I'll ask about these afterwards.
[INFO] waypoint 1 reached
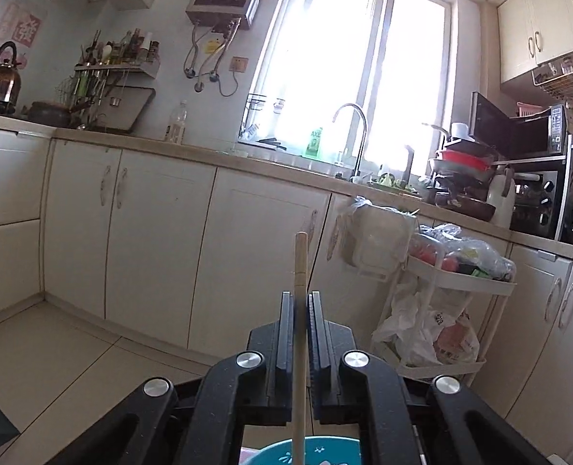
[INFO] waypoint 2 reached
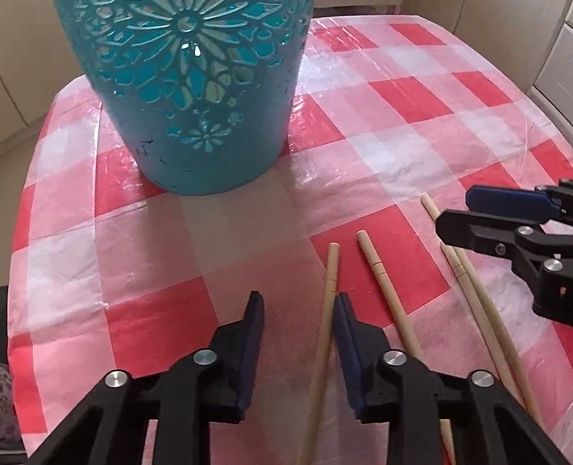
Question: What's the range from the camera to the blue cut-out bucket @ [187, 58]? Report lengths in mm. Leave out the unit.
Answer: 84

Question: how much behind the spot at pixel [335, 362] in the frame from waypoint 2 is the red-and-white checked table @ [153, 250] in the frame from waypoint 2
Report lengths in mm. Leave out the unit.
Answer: 24

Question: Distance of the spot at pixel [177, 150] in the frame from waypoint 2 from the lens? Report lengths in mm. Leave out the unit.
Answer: 126

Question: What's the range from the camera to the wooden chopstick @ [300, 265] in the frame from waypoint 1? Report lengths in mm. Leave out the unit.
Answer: 136

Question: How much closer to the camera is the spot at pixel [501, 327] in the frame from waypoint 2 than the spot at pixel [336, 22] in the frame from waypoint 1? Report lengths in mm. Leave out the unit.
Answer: 1300

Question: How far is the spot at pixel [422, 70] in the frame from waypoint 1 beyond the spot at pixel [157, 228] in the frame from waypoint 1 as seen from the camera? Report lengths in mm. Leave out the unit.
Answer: 517

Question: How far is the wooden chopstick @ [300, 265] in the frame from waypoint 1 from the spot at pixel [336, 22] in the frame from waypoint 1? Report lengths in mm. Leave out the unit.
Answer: 1819

